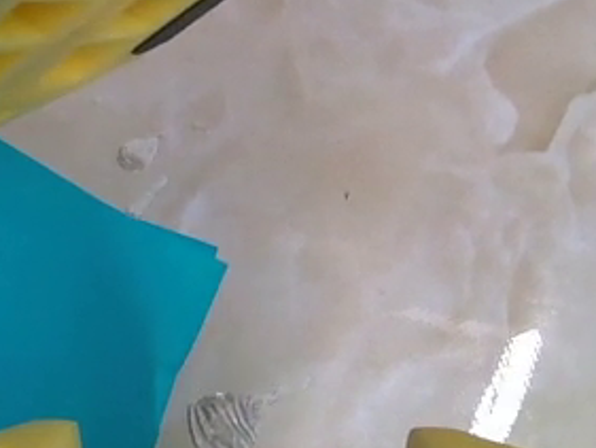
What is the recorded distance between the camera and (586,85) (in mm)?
204

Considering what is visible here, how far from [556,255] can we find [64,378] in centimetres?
10.9

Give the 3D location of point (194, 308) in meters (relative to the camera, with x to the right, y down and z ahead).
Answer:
(-0.021, 0.017, 0.167)

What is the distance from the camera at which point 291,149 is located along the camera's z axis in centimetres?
18.1

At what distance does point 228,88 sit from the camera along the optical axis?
0.180m

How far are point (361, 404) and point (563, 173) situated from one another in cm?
7.2

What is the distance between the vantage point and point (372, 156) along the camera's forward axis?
0.608ft

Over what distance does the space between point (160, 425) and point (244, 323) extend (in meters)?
0.026

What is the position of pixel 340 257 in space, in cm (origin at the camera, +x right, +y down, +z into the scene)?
(0.9, 0.7, 17.8)

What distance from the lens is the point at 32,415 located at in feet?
0.507

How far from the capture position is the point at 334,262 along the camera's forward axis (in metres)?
0.177

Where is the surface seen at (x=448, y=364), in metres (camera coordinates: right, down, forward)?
(0.031, 0.029, 0.178)

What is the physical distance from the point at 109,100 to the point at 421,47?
0.074 m

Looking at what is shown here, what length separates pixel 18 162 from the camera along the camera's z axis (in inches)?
6.48

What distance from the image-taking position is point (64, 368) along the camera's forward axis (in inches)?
6.21

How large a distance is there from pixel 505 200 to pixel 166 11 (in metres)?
0.108

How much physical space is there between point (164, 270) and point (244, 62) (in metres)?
0.050

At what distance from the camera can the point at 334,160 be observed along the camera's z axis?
18.2 centimetres
